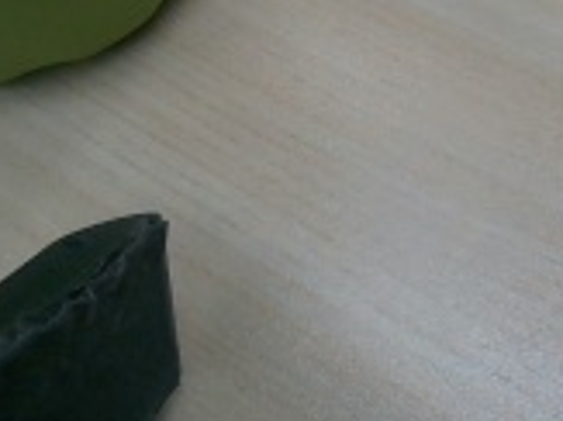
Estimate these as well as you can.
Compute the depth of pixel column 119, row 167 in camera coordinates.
Its depth is about 123 millimeters.
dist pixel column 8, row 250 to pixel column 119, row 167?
It comes to 19 millimeters.
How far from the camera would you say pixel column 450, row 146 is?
Approximately 114 millimeters.
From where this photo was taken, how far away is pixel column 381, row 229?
Its depth is about 110 millimeters.
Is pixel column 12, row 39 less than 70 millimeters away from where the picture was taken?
No.
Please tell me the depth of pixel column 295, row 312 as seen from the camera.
That's 107 millimeters.
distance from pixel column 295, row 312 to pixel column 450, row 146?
~35 millimeters
